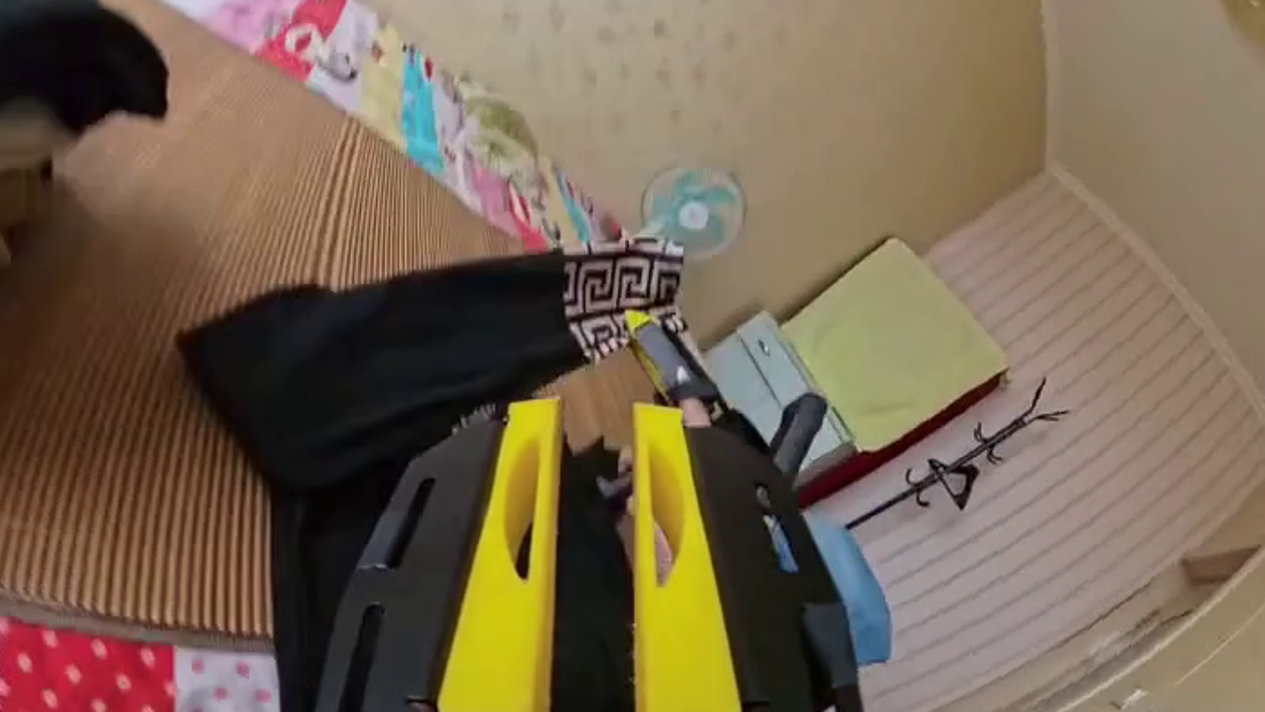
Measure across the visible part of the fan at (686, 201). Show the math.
True span ≈ 33.8 cm
Edge pixels: (653, 181), (738, 234)
Apparent span = √((738 − 653)² + (234 − 181)²) = 100 px
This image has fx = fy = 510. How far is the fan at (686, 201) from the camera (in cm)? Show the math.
Depth = focal length × true span / apparent span = 510 × 33.8 / 100 = 172.4 cm
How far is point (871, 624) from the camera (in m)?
0.787
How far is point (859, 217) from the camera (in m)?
2.222
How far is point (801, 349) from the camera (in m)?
2.514
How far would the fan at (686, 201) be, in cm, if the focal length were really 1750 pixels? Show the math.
Depth = focal length × true span / apparent span = 1750 × 33.8 / 100 = 591.5 cm
